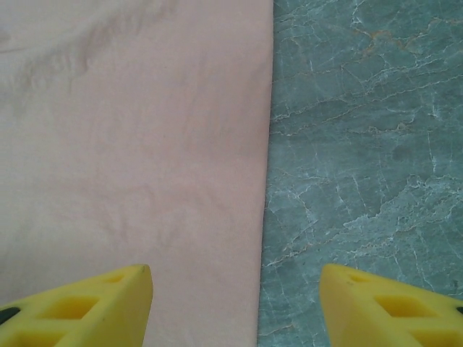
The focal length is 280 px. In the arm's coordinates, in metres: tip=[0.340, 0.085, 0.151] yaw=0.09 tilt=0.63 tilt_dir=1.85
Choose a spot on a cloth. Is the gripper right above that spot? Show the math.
Cloth: at (135, 100)
Where the gripper would land: (257, 242)
Error right in the picture ~ -0.107 m
Error up in the picture ~ 0.123 m
Picture right, in the arm's axes = (cos(yaw), sin(yaw)) = (cos(0.09), sin(0.09)) = (0.996, 0.090)
Picture up, in the arm's axes = (-sin(yaw), cos(yaw)) = (-0.090, 0.996)
Move = error right * picture right + error up * picture up = -0.107 * (0.996, 0.090) + 0.123 * (-0.090, 0.996) = (-0.118, 0.113) m
Goal = tip + move = (0.340, 0.085) + (-0.118, 0.113) = (0.222, 0.198) m
Distance to move = sqrt((-0.118)**2 + 0.113**2) = 0.163 m
Lined up (within 0.02 m)? 0.163 >= 0.02, so no
